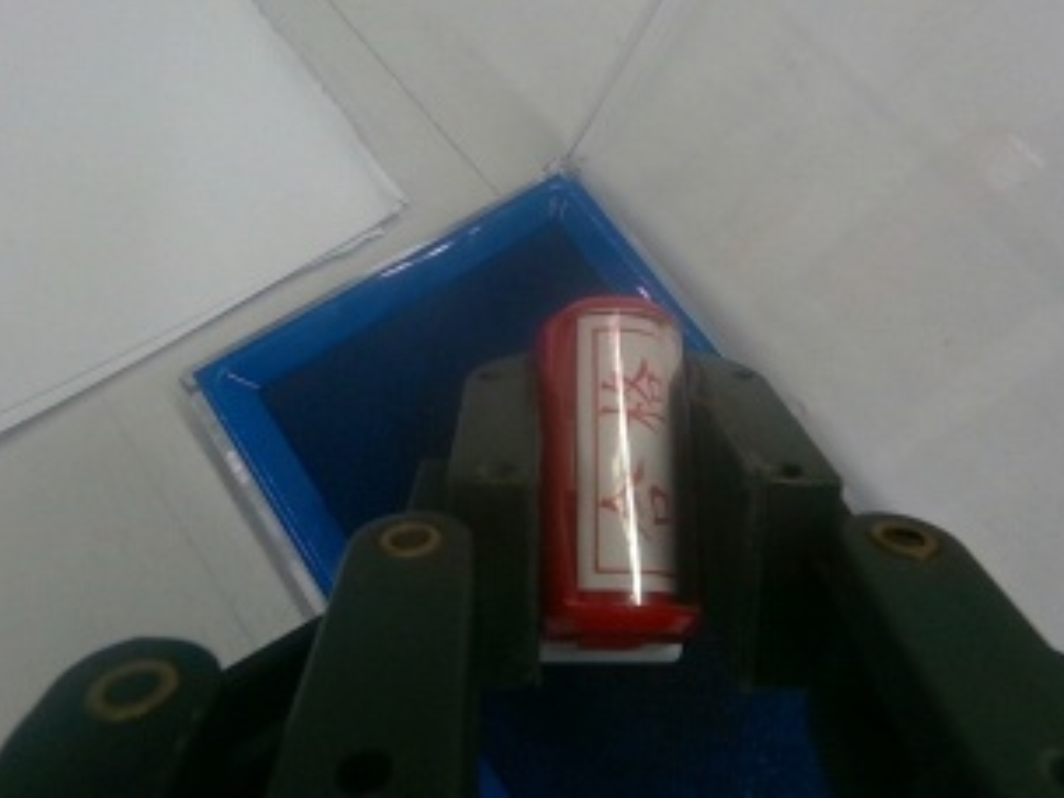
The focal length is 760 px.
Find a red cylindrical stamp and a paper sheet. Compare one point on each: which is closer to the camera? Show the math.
Red cylindrical stamp: pixel (610, 376), depth ≈ 9.3 cm
Paper sheet: pixel (85, 162), depth ≈ 16.3 cm
Depths: 9.3 < 16.3
Closer to the camera: red cylindrical stamp
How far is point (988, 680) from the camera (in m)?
0.053
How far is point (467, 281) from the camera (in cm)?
14.6
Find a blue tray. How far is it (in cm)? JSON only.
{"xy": [334, 393], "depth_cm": 13.5}
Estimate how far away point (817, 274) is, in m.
0.173
